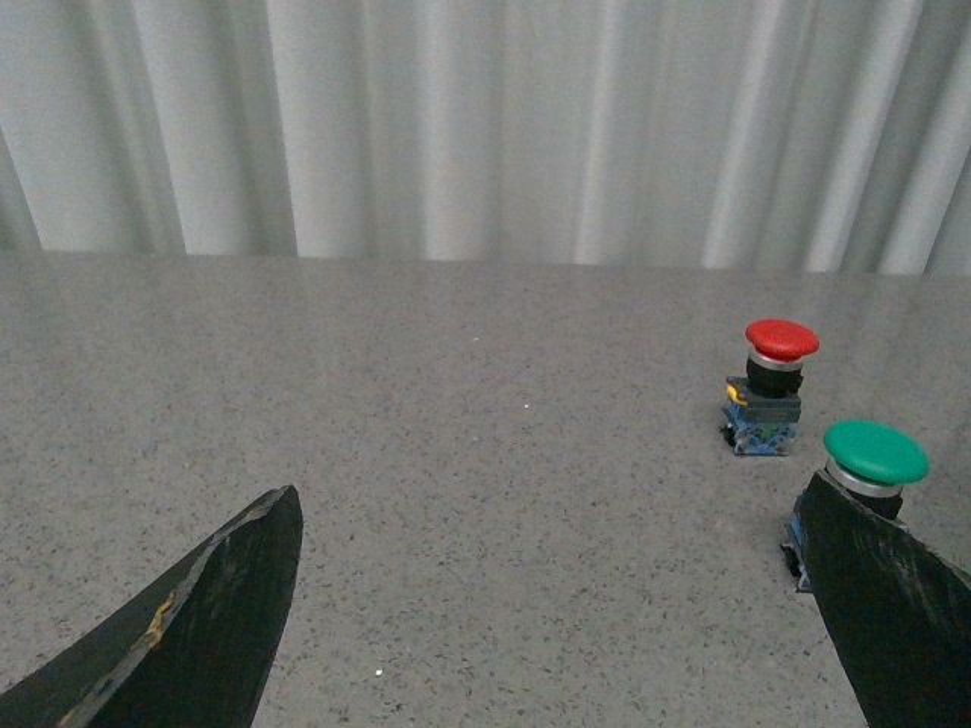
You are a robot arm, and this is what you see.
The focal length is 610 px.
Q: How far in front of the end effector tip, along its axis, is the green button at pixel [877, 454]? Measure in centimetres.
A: Looks like 11.6cm.
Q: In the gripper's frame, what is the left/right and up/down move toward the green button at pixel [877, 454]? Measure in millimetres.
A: Move 150mm right and 80mm down.
